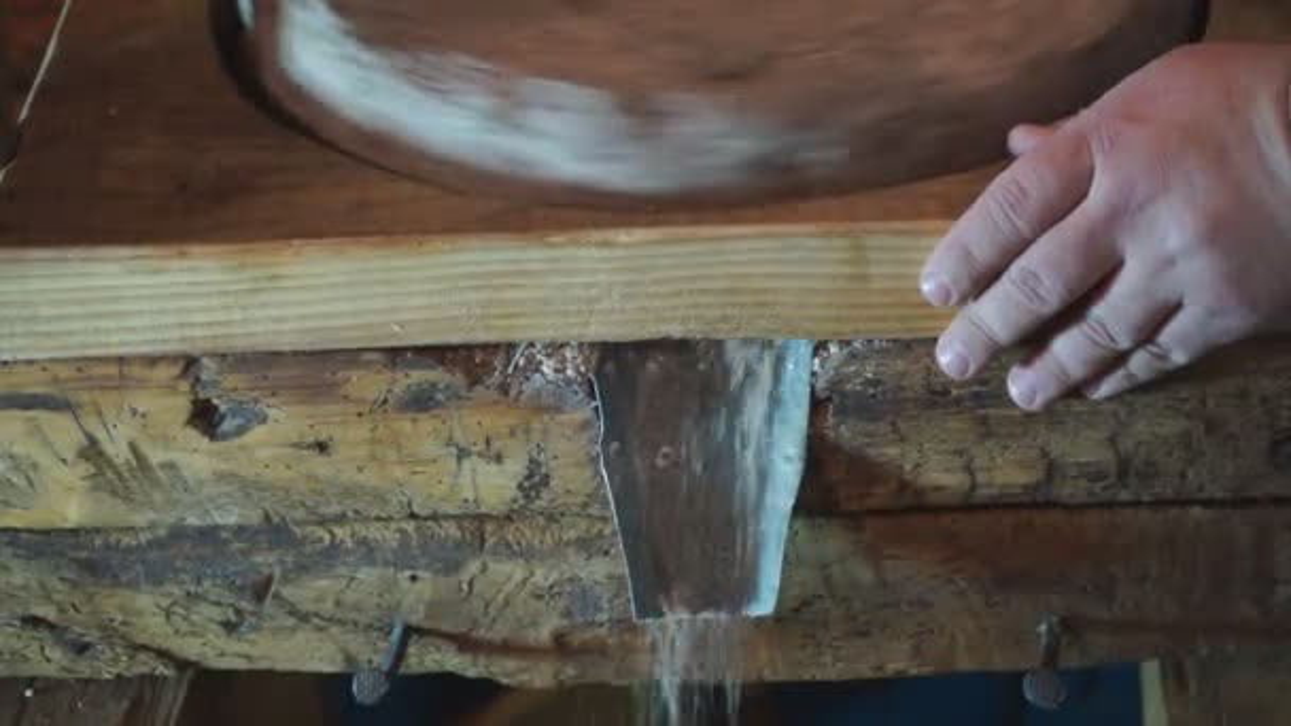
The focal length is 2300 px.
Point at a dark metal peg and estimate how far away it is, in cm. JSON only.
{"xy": [1045, 671], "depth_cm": 96.1}
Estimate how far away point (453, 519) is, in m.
0.921
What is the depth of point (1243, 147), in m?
0.771
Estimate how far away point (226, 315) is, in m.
0.824
